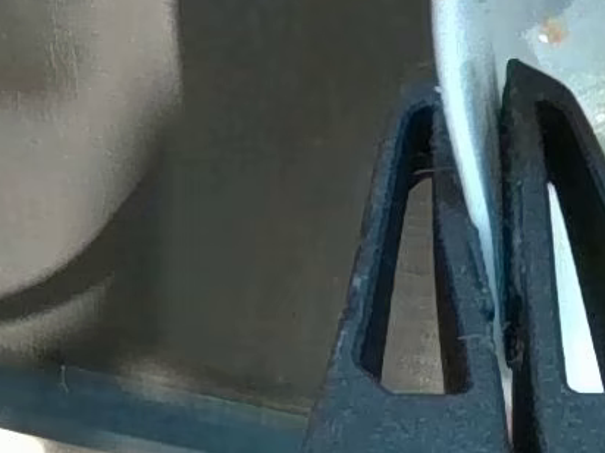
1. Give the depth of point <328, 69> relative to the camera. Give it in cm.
About 13.9 cm.
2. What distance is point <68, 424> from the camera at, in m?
About 0.182 m.
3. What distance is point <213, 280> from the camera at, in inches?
About 6.5 in.
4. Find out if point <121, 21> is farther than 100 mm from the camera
Yep.
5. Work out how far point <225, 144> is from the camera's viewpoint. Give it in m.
About 0.149 m.
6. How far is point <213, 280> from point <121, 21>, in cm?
About 4.7 cm.
